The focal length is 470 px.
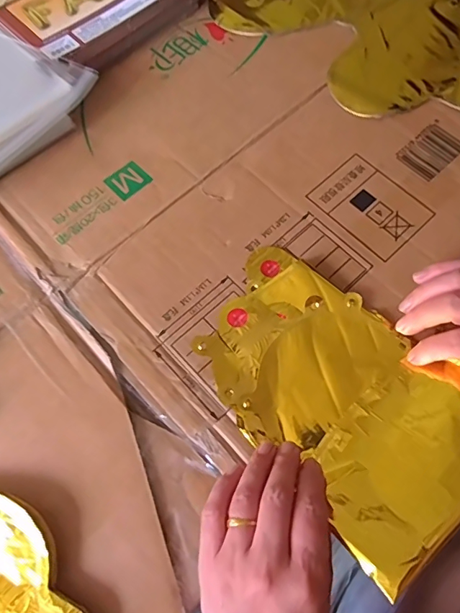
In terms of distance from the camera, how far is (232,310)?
35.9cm

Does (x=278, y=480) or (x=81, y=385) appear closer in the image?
(x=278, y=480)

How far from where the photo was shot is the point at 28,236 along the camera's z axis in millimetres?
423

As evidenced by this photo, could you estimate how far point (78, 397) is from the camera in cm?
35.6

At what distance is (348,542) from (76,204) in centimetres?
34.6

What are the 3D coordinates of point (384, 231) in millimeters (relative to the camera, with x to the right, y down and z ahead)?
(129, -62, 381)

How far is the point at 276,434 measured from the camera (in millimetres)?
328

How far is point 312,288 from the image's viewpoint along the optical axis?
1.173ft

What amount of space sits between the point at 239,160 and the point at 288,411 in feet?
0.75

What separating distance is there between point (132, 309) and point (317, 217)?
170 millimetres

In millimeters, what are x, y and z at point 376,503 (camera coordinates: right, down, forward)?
(90, 121, 280)

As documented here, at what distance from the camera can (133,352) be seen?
366 mm

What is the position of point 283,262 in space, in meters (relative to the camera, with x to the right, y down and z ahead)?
(0.045, -0.035, 0.378)

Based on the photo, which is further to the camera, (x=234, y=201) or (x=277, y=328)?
(x=234, y=201)

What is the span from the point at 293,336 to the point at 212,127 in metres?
0.22

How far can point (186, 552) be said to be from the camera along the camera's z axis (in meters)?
0.31

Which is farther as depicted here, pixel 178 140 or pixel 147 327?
pixel 178 140

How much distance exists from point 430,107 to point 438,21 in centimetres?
10.9

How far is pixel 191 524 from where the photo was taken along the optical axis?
0.32m

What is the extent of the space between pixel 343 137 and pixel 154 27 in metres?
0.24

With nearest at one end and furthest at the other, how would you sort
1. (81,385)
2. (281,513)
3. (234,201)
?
1. (281,513)
2. (81,385)
3. (234,201)

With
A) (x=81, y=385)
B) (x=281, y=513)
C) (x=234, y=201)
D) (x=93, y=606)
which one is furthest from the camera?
(x=234, y=201)

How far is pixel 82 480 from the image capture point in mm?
330
